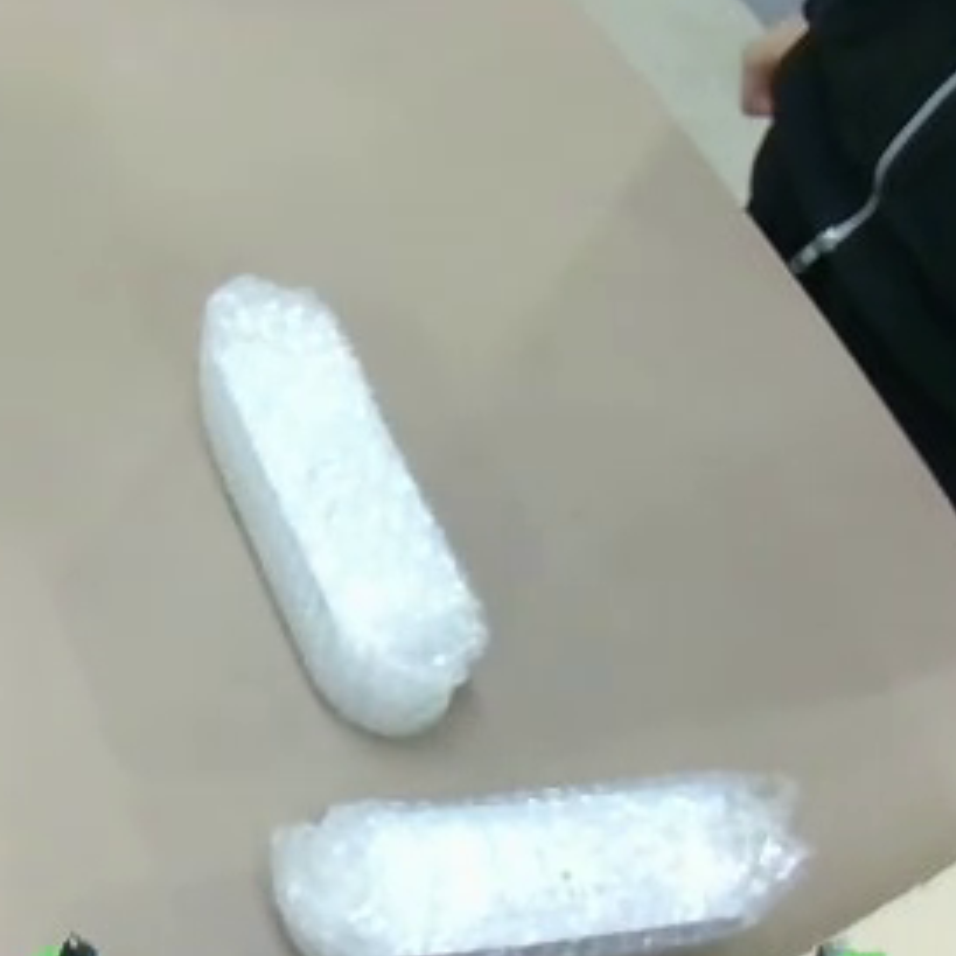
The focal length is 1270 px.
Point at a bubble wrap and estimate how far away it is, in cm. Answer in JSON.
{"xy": [376, 600], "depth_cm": 42.9}
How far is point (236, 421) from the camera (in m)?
0.46
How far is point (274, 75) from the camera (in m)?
0.62
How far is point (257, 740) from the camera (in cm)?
48.3
